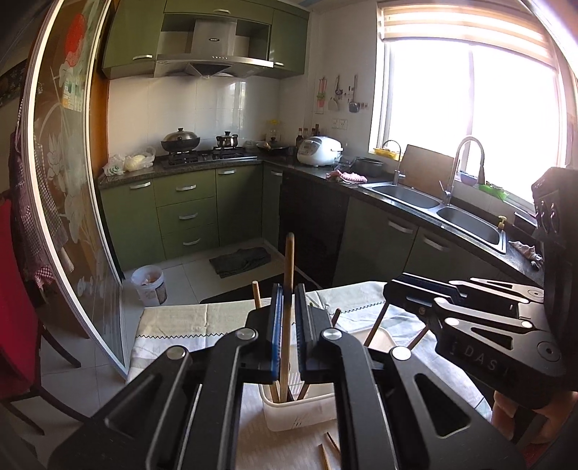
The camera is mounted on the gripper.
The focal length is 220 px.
**What's the camera's distance to the white rectangular plastic utensil holder seen at (300, 407)?**
about 15.1 cm

**Depth estimate for the pale cloth seen at (173, 322), please.**
about 37.7 cm

**Estimate the camera's range to the long light wooden chopstick seen at (288, 289).**
about 12.6 cm

**Range to the point at (131, 266)?**
about 140.5 cm

**Give the depth of the point at (405, 180) relative to the camera.**
about 123.7 cm

**I want to know how far the long light wooden chopstick seen at (288, 289) is from the pale cloth seen at (173, 322).**
about 36.4 cm

